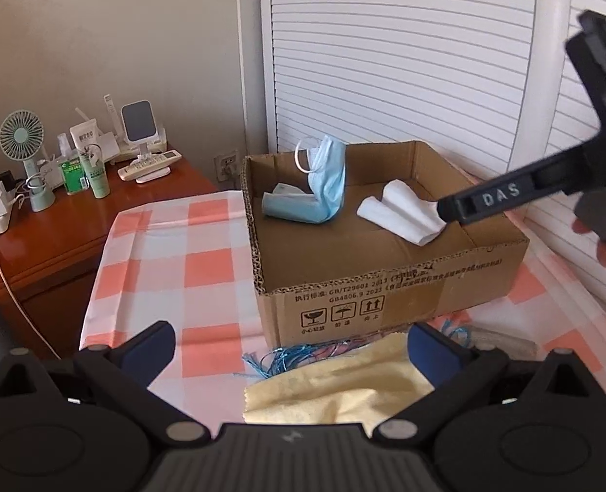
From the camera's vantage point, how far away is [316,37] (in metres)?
0.749

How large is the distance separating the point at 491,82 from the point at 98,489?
2.035ft

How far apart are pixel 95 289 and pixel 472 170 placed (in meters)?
0.607

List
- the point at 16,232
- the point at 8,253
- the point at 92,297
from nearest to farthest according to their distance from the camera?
the point at 92,297 → the point at 8,253 → the point at 16,232

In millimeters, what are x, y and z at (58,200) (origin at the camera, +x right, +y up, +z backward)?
(-511, 94, -631)

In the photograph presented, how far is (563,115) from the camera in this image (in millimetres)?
371

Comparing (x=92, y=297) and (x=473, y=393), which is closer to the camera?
(x=473, y=393)

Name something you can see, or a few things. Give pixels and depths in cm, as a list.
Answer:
- small fan (24, 146): 54.2 cm
- folded white tissue (398, 214): 40.3 cm
- blue face mask (320, 190): 39.6 cm
- pale yellow cloth (340, 389): 25.5 cm
- open cardboard box (374, 297): 28.0 cm
- wooden nightstand (68, 229): 55.2 cm

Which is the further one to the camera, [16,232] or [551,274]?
[16,232]

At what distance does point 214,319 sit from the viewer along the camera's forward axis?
336 mm

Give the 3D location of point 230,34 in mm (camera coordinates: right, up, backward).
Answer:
(-198, 594, -875)

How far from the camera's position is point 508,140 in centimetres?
49.4

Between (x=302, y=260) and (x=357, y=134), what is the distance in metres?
0.508

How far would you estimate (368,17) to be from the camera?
1.985 ft

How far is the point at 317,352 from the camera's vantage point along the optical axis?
11.78 inches

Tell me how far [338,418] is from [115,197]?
0.595 metres

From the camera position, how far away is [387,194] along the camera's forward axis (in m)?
0.448

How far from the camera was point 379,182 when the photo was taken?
0.511m
